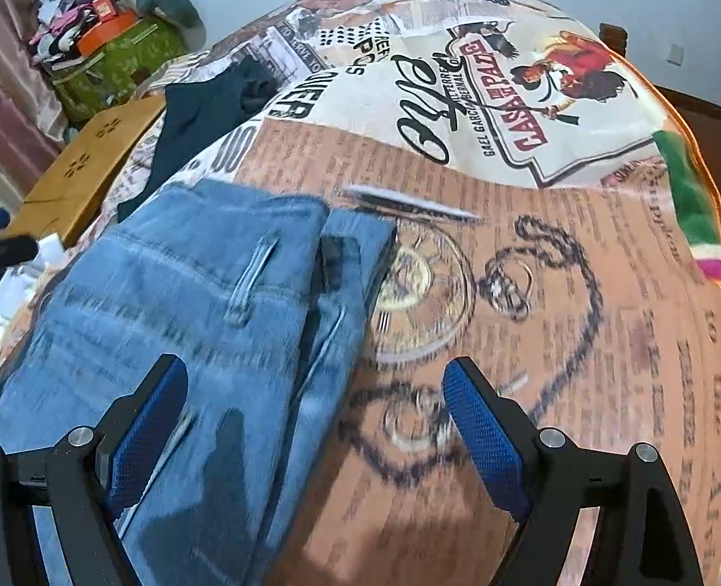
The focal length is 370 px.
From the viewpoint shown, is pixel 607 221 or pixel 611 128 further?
pixel 611 128

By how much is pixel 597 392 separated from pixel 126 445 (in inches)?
8.90

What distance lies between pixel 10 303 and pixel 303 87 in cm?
78.9

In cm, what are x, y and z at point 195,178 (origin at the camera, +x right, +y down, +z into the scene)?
(-15.9, -11.0, 32.2)

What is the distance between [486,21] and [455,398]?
573 millimetres

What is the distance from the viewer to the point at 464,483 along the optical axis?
0.170 m

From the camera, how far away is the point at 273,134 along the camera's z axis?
12.83 inches

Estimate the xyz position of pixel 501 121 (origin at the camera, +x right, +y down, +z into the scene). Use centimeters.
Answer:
(16.6, -19.0, 36.9)

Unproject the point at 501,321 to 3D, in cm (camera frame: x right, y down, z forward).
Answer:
(9.6, 2.0, 23.9)

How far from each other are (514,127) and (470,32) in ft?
0.734

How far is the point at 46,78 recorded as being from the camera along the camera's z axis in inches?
42.62

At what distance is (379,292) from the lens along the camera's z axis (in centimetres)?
25.3

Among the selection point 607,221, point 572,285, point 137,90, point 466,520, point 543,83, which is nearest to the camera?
point 466,520

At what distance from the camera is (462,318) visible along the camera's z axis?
0.806ft

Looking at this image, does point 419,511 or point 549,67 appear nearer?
point 419,511

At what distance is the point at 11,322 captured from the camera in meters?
0.358

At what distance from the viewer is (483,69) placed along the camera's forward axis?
0.413 metres

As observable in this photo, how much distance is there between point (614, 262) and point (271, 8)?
5.264 ft

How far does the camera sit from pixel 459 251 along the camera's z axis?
284 millimetres

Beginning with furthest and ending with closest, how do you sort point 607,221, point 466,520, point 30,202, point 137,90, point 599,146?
point 137,90 → point 30,202 → point 599,146 → point 607,221 → point 466,520

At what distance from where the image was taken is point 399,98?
36.1 centimetres

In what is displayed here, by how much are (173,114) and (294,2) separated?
1.267 feet
